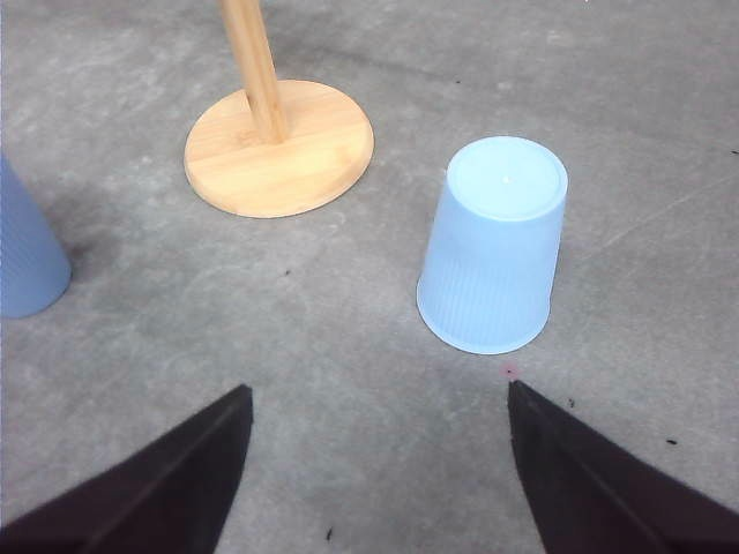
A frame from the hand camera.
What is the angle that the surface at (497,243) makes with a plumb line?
about 9°
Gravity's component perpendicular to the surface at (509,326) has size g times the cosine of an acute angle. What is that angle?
about 79°
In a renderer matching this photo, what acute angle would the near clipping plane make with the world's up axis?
about 55°
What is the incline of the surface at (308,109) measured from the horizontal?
about 1°
